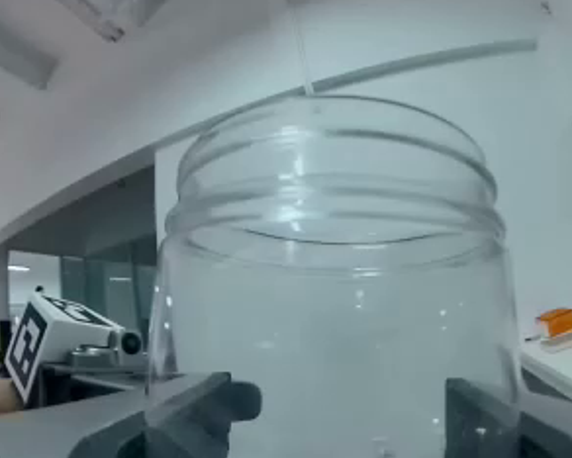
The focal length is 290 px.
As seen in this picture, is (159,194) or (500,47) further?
(159,194)

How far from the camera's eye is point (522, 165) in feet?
3.401

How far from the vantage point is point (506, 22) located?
1086 mm

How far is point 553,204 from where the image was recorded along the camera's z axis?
959 mm

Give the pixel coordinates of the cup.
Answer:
(337, 273)

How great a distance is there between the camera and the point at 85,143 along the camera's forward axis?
206.9 cm

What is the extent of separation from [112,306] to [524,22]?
480.5 centimetres

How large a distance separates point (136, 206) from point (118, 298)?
1.182 meters

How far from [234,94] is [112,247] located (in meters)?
3.050

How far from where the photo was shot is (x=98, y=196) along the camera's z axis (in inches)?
155.86

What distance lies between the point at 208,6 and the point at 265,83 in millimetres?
982

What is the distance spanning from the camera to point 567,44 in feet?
2.861

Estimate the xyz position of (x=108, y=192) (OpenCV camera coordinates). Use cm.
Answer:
(-244.8, -48.7, 387.6)

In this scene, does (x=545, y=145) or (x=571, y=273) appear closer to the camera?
(x=571, y=273)

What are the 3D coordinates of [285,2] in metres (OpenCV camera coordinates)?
(-0.053, -1.421, 1.609)

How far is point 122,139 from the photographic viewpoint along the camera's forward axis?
1.897 meters

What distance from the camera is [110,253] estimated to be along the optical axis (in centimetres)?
371.8

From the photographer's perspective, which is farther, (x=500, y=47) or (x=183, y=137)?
(x=183, y=137)
